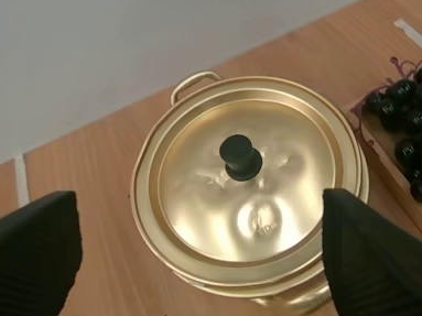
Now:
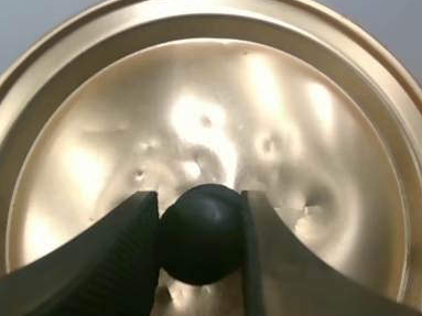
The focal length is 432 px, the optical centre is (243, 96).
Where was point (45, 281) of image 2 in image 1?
on the gripper
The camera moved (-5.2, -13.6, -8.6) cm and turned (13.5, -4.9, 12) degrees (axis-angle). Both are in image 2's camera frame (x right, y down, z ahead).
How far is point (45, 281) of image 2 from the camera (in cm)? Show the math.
Match in image 1: it moves with the camera, so can't triangulate
Estimated depth ≈ 6.7 cm
